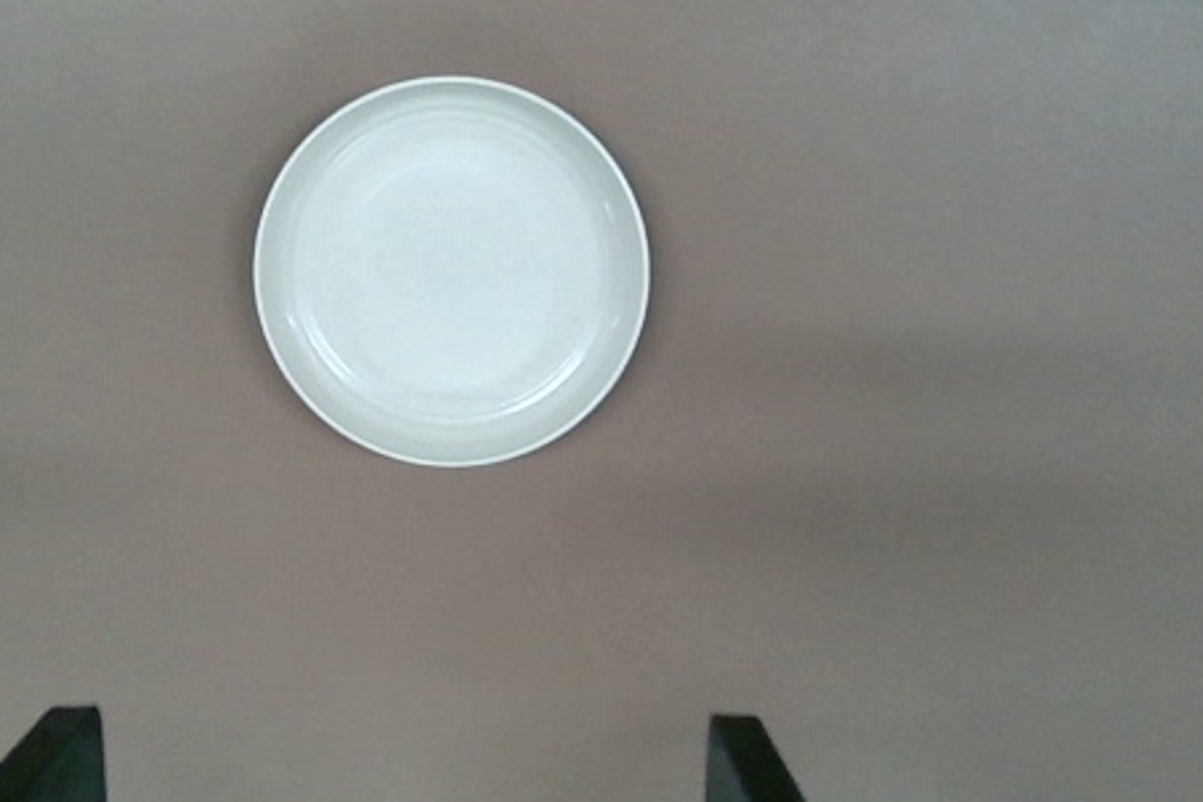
Not the length, the width: how wide is the plate? (Unit: m) Roughly is fine. Leave out the unit.
=> 0.20
Find the distance between the plate and the camera. (Unit: m) Roughly is fine. Leave out the unit.
=> 0.53
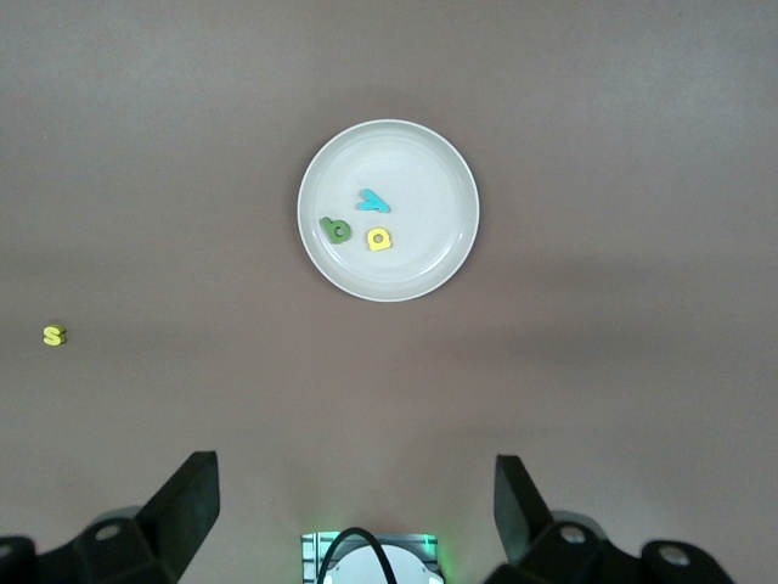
Find the distance between the plate and the camera. (Unit: m) Roughly is fine. Leave out the unit.
=> 0.53
